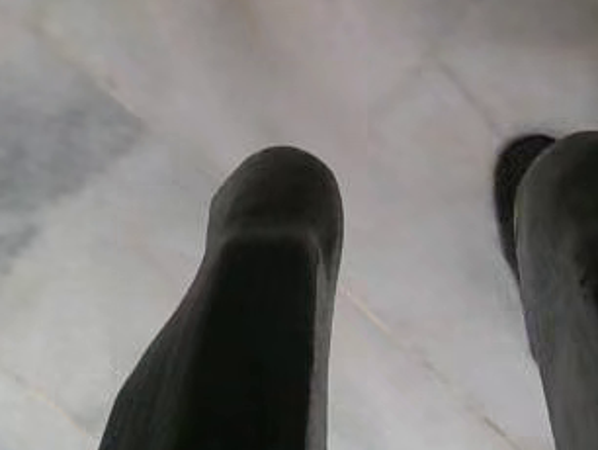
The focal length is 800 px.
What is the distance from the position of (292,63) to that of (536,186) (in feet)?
1.707

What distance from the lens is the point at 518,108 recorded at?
572 mm

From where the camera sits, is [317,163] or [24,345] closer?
[317,163]

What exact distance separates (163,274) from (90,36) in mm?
194

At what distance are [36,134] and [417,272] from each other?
31.8cm

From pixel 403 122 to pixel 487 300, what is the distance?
0.148m

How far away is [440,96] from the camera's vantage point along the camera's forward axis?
58.2 cm

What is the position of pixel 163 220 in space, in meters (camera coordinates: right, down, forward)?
(-0.104, -0.005, 0.639)

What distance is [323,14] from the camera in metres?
0.591

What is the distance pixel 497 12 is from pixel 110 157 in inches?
12.48

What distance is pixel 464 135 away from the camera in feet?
1.914

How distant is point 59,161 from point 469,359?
1.163ft

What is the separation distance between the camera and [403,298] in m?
0.613

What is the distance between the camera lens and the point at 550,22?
1.836 ft

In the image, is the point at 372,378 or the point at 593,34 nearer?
the point at 593,34

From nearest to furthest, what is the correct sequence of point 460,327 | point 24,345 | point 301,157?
1. point 301,157
2. point 460,327
3. point 24,345

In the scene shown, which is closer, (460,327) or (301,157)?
(301,157)

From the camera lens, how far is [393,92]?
58.9 centimetres

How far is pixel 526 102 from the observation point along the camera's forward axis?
571 mm

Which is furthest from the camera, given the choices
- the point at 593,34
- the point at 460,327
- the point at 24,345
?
the point at 24,345

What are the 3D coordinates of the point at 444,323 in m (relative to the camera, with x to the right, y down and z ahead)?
(0.111, 0.074, 0.610)

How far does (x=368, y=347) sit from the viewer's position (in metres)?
0.625

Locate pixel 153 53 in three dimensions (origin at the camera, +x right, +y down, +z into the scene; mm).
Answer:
(-111, -132, 621)
